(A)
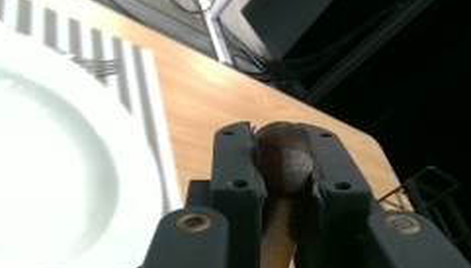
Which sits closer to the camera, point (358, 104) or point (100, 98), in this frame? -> Point (100, 98) is in front.
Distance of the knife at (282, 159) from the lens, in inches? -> The camera is 3.7 in from the knife at (282, 159).
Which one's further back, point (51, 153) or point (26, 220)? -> That would be point (51, 153).
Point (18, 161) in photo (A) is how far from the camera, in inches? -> I'd say 11.1 in.
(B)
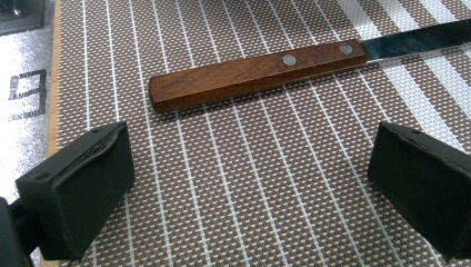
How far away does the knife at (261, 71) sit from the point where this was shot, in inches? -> It's about 4.1 in away.
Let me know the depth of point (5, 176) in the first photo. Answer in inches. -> 10.6 in.
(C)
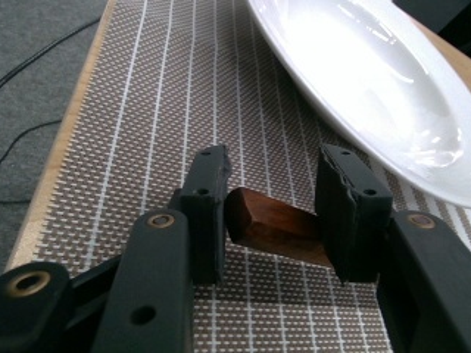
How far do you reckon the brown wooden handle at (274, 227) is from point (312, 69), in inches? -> Somewhere around 5.6 in.
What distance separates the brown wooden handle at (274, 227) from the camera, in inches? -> Looks like 3.5 in.
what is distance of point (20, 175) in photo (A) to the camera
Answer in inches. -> 10.9 in from the camera.
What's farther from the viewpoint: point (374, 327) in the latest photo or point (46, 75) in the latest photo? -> Farther: point (46, 75) in the latest photo
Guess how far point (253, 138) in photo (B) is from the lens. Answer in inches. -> I'd say 4.0 in.
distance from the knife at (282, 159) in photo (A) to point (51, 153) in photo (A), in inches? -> They're about 9.8 in apart.
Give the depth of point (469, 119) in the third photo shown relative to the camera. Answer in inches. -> It's roughly 8.7 in from the lens.
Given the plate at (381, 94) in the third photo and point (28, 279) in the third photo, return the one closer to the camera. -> It's point (28, 279) in the third photo.
